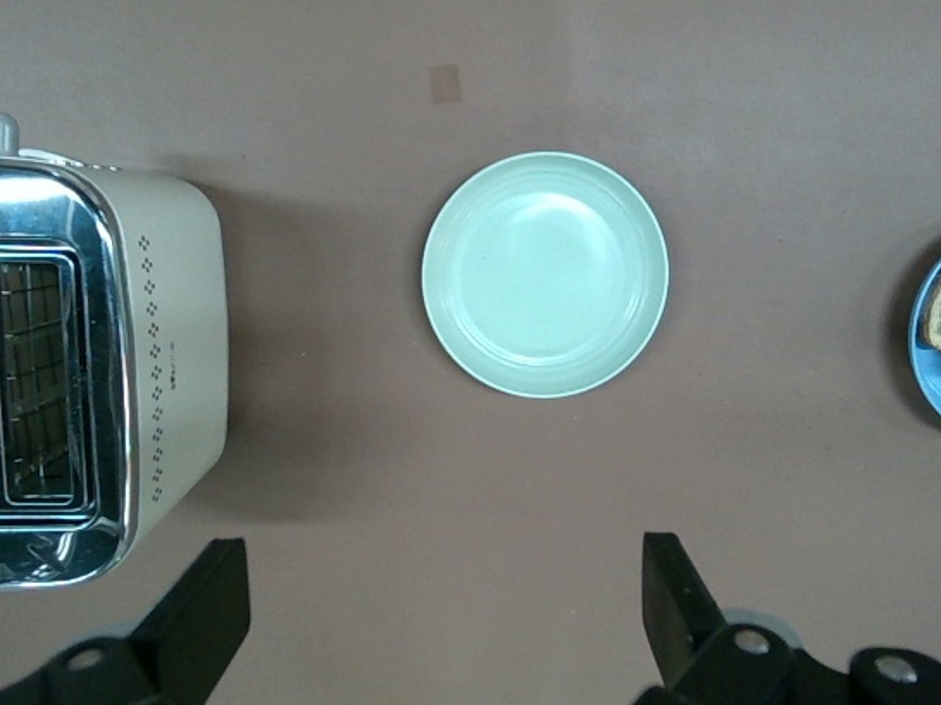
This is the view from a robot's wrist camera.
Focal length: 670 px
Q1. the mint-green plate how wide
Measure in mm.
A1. It measures about 198 mm.

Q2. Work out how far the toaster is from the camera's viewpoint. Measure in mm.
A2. 366 mm.

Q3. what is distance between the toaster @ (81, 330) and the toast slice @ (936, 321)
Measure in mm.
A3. Straight line: 636 mm.

